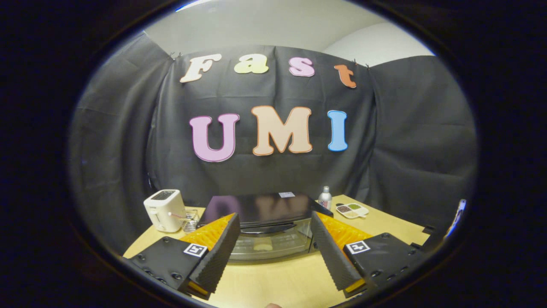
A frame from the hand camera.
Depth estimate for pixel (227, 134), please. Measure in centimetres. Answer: 74.8 centimetres
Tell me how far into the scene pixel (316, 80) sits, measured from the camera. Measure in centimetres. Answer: 80.3 centimetres
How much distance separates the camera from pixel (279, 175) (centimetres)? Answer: 81.8 centimetres
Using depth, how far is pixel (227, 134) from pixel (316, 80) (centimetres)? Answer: 72.7 centimetres
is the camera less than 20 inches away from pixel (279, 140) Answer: no
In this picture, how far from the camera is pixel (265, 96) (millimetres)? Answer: 761 millimetres
